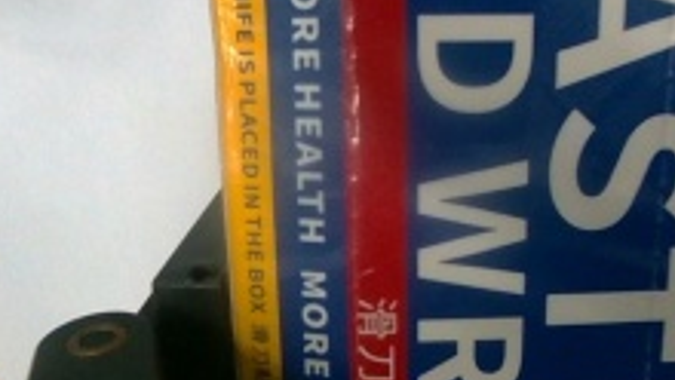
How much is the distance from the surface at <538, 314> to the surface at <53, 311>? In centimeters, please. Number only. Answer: 21.3
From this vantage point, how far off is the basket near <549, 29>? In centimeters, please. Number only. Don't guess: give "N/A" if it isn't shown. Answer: N/A
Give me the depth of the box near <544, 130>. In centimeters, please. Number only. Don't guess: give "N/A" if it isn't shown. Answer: 5.4
